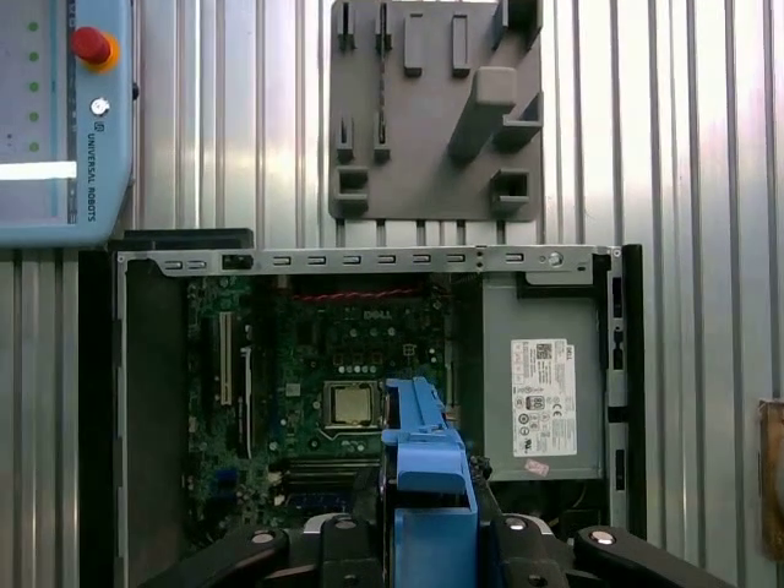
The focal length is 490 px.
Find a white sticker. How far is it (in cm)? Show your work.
Position in the image: (543, 361)
Endpoints: (543, 339), (545, 455)
Size in pixels = sqrt((545 - 543)^2 + (455 - 339)^2) = 116 px
Physical size ≈ 7.7 cm
Depth = focal length * physical size / size in pixels = 490 * 7.7 / 116 = 32.5 cm
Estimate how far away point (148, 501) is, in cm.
34.8
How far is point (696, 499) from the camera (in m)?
0.479
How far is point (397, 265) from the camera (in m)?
0.307
